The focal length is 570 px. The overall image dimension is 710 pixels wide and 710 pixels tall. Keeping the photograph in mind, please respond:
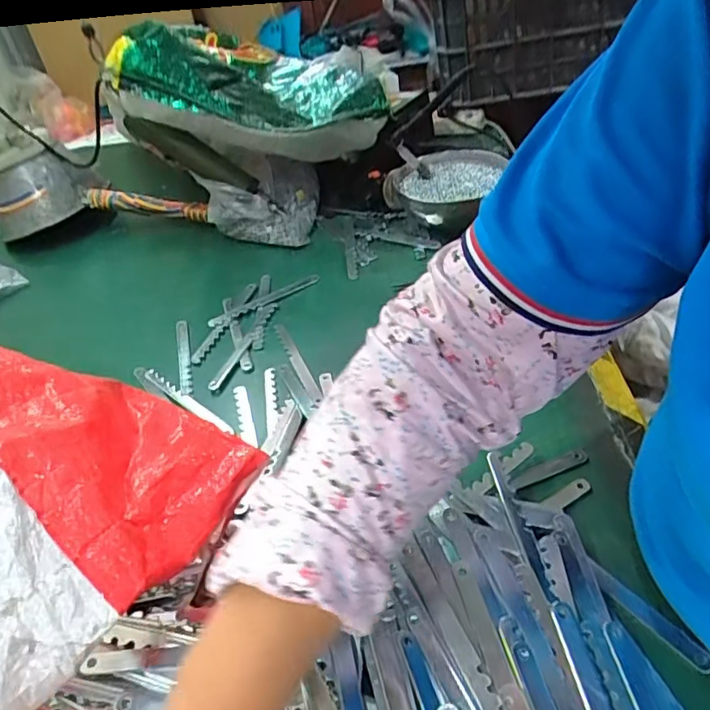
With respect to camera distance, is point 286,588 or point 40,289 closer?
point 286,588

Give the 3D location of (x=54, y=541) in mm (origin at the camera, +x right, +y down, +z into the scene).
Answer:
(-177, 110, 337)

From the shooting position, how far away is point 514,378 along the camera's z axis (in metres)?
0.294

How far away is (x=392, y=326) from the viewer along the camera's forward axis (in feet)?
1.037

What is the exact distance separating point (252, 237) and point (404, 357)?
1.681ft

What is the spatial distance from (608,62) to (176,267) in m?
0.632

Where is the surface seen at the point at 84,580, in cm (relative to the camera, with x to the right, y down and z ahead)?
(-15.7, 13.1, 33.2)

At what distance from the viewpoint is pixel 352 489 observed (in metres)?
0.286

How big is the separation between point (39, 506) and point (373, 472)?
206mm

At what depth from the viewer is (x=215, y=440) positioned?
41.6cm

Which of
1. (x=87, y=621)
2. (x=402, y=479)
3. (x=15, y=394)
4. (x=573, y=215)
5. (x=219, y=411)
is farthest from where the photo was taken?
(x=219, y=411)

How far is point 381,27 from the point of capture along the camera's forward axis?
77.5 cm

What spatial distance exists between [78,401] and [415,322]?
24.4 cm

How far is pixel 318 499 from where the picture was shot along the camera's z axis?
0.285m

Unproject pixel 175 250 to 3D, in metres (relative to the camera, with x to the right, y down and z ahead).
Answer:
(-0.243, -0.142, 0.774)

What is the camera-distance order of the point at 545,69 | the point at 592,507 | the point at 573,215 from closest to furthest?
the point at 573,215 < the point at 592,507 < the point at 545,69

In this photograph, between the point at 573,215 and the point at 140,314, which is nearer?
the point at 573,215

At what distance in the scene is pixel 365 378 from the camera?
1.005 ft

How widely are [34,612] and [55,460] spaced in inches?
3.39

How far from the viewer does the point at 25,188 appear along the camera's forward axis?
2.395ft

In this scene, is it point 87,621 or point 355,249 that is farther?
point 355,249

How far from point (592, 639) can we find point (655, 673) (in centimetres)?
3.7

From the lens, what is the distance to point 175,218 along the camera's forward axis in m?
0.789
